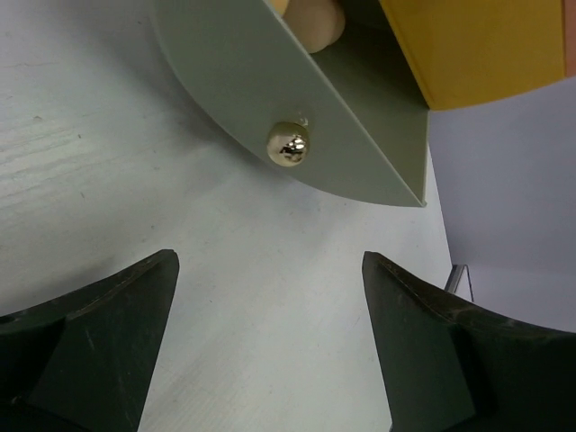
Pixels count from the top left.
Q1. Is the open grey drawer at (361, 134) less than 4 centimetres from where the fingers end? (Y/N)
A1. N.

